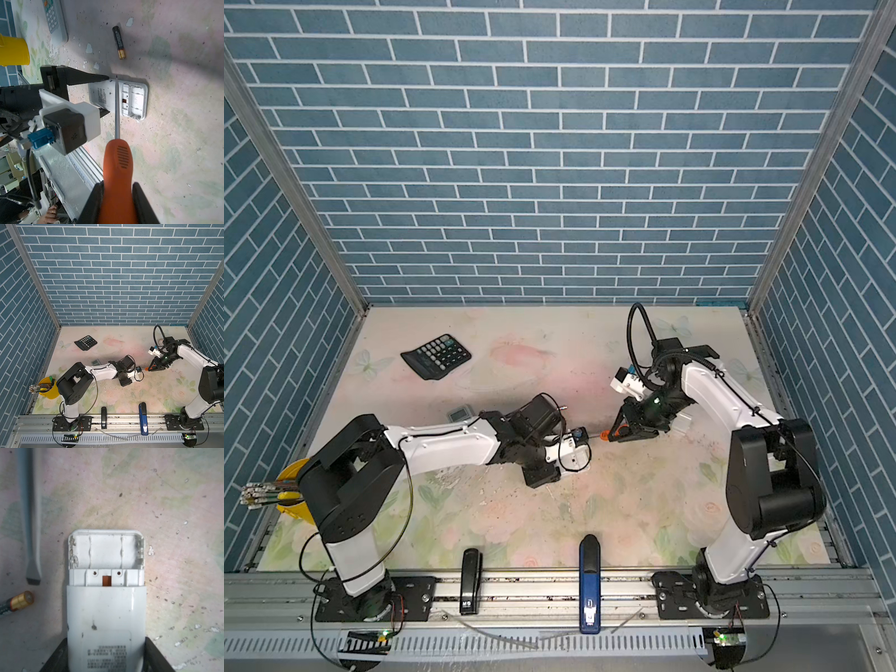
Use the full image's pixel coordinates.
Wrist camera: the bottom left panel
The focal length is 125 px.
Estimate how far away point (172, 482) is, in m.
0.09
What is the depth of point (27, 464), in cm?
9.5
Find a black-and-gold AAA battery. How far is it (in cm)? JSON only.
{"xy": [4, 608], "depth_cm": 9.3}
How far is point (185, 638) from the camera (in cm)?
9.8
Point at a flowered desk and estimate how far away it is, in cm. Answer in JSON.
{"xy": [202, 545], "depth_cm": 9.3}
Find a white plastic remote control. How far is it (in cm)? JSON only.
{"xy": [105, 613], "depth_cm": 8.2}
